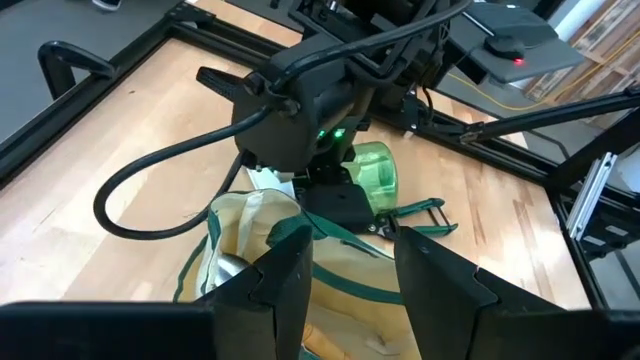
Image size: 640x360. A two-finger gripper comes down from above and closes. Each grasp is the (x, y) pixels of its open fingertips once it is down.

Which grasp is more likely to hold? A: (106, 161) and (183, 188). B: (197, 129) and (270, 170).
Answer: B

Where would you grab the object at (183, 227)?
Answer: [[191, 196], [198, 132]]

